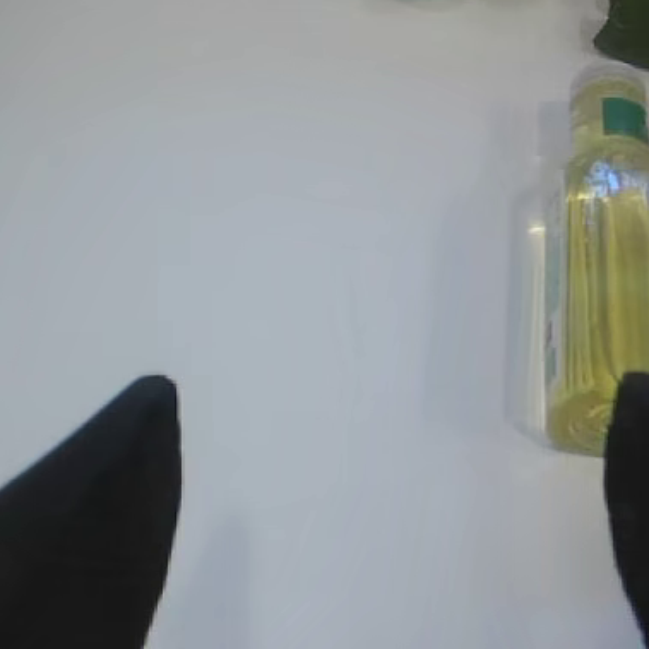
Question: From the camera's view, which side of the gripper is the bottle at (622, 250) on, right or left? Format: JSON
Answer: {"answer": "right"}

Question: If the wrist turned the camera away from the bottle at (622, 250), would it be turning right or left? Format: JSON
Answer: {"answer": "left"}

